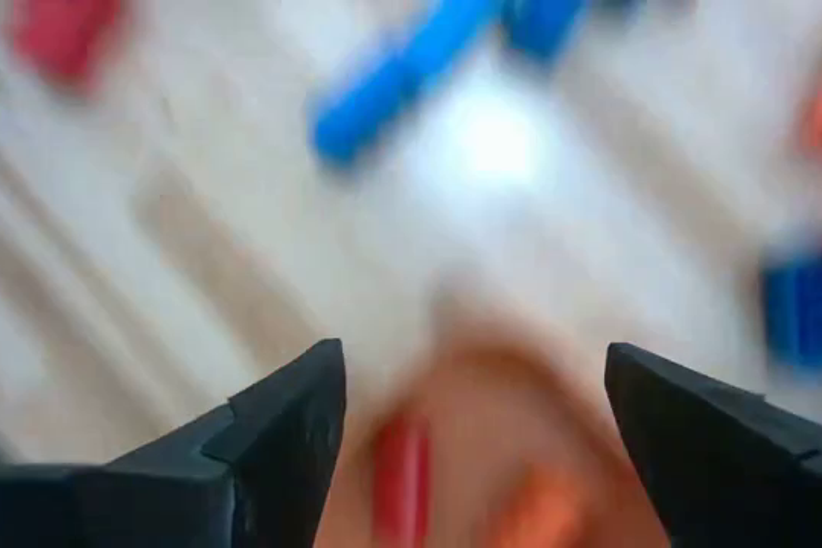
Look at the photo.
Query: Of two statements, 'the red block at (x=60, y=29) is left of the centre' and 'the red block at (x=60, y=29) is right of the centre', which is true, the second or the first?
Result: the first
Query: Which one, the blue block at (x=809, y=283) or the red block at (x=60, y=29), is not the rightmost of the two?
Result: the red block
